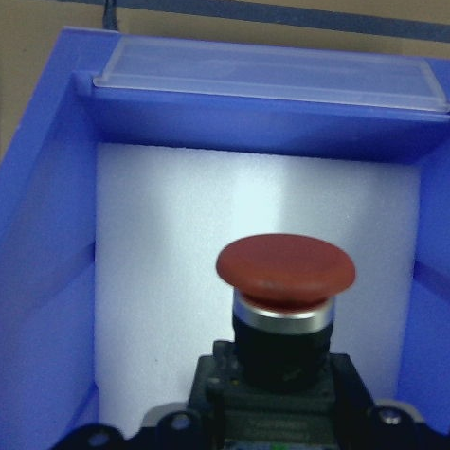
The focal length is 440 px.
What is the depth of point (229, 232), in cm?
23.8
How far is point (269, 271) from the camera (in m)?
0.123
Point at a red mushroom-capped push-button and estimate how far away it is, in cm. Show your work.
Pixel: (283, 272)
Edge pixels: (218, 273), (354, 273)
Size in the image = 354 − 218 = 136 px
True size ≈ 4.0 cm
Distance from the camera = focal length × true size ÷ size in the image = 440 × 4.0 ÷ 136 = 12.9 cm
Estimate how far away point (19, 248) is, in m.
0.150
